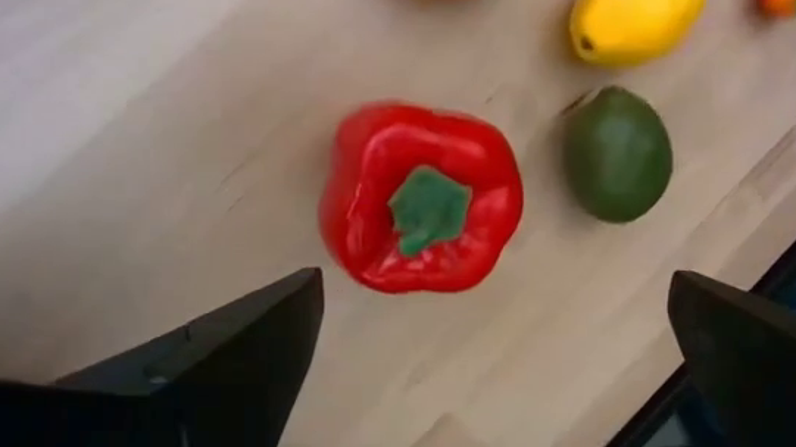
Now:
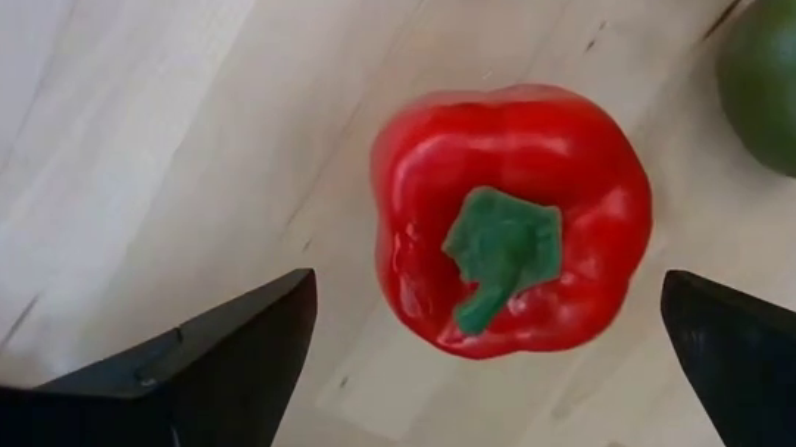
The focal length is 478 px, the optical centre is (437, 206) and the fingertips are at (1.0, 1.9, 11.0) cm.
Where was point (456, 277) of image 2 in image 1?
[390, 227]
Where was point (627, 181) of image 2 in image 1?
[511, 185]
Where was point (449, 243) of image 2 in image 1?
[393, 200]
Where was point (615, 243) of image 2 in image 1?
[497, 222]
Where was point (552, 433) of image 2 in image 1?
[402, 400]
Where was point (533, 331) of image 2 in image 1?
[435, 275]
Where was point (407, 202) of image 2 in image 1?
[370, 166]
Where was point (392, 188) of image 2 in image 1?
[361, 154]
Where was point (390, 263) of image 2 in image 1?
[345, 210]
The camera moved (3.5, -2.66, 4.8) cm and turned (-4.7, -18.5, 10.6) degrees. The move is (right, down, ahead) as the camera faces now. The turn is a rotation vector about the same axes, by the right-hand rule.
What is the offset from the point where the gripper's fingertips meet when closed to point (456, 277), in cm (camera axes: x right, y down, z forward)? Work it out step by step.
Same point in image 1: (390, 227)
Lens distortion: small
Without the rotation = (390, 227) rotated by (4.7, 18.5, -10.6) degrees = (547, 182)
Parallax in y = 182 − 277 = -95 px
Pixels from centre = 182 − 206 = -24 px
Depth = (focal length × move down − pixels from centre × move ahead) ÷ parallax = (478 × (-2.66) − (-24) × 4.8) ÷ (-95) = (-1271.48 − (-115.2)) ÷ (-95) = -1156.28 ÷ (-95) = 12.2 cm
Right of the camera = (x − centre x) × depth ÷ focal length = (456 − 437) × 12.2 ÷ 478 = 0.5 cm
Down from the camera = (y − centre y) × depth ÷ focal length = (277 − 206) × 12.2 ÷ 478 = 1.8 cm
From the fingertips = (right, down, depth) − fingertips = (0.5, 1.8, 12.2) − (1.0, 1.9, 11.0) = (-0.5, -0.1, 1.2) cm
Would the fingertips close on that exact spot? maybe
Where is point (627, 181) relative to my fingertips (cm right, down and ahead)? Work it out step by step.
Same point in image 1: (511, 185)
Lens distortion: small
Without the rotation = (511, 185) rotated by (4.7, 18.5, -10.6) degrees = (674, 110)
Parallax in y = 110 − 181 = -71 px
Pixels from centre = 110 − 206 = -96 px
Depth = (focal length × move down − pixels from centre × move ahead) ÷ parallax = (478 × (-2.66) − (-96) × 4.8) ÷ (-71) = (-1271.48 − (-460.8)) ÷ (-71) = -810.68 ÷ (-71) = 11.4 cm
Right of the camera = (x − centre x) × depth ÷ focal length = (627 − 437) × 11.4 ÷ 478 = 4.5 cm
Down from the camera = (y − centre y) × depth ÷ focal length = (181 − 206) × 11.4 ÷ 478 = -0.6 cm
From the fingertips = (right, down, depth) − fingertips = (4.5, -0.6, 11.4) − (1.0, 1.9, 11.0) = (3.5, -2.5, 0.4) cm
Would the fingertips close on that exact spot? no
